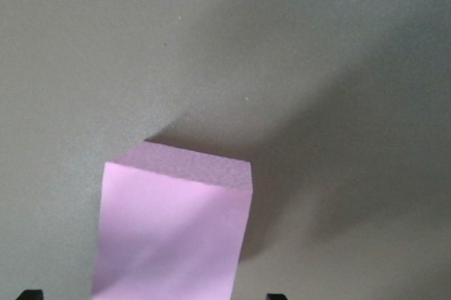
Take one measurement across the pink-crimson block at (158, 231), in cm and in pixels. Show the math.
True size ~ 5.9 cm
Edge pixels: (99, 220), (239, 248)
Size in the image = sqrt((239 - 99)**2 + (248 - 220)**2) = 143 px
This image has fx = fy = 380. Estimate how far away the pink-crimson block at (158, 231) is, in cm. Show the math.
Depth = focal length * true size / size in the image = 380 * 5.9 / 143 = 15.7 cm
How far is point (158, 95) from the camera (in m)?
0.200
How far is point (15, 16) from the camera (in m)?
0.203
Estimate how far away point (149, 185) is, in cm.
15.0
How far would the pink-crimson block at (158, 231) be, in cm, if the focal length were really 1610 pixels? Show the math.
Depth = focal length * true size / size in the image = 1610 * 5.9 / 143 = 66.4 cm
